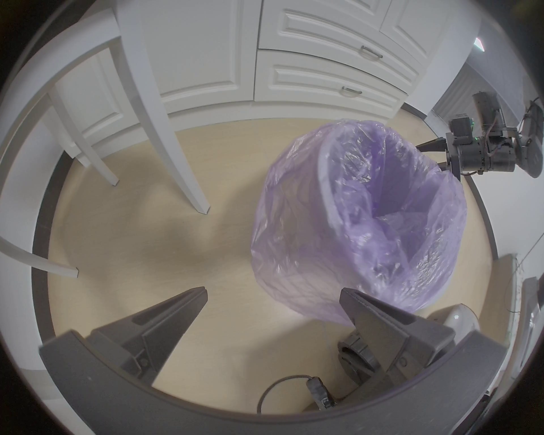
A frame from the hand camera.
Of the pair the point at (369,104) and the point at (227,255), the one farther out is the point at (369,104).
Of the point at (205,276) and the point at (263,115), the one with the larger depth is the point at (263,115).
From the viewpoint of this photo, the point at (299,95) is 439 mm away.
